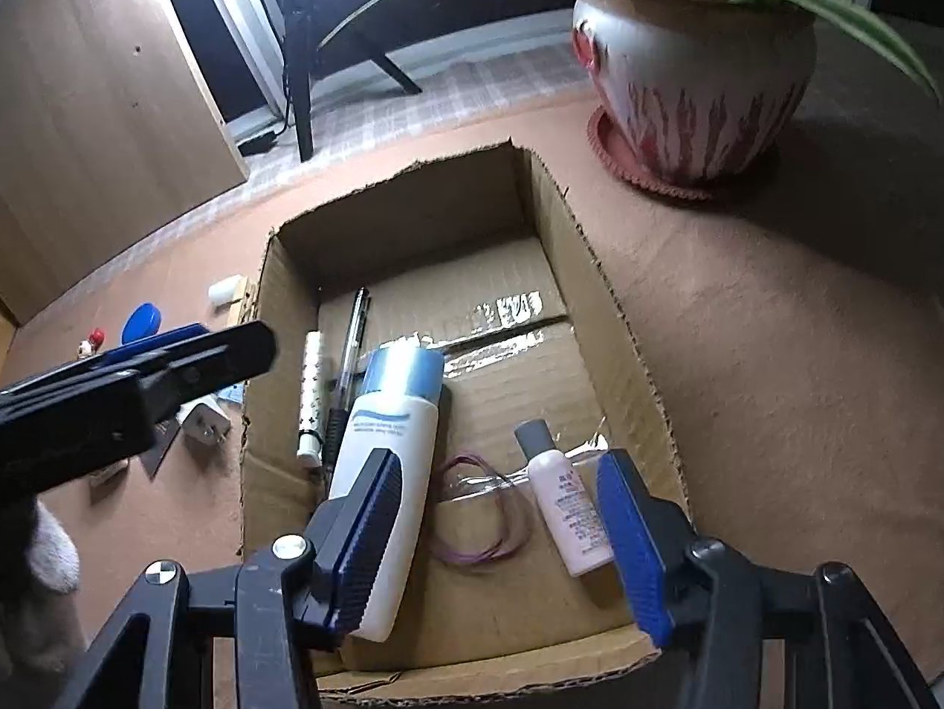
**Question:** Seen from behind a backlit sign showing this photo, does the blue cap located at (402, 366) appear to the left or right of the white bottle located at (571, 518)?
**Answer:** Right

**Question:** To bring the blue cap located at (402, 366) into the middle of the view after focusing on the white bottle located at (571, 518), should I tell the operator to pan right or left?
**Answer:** Left

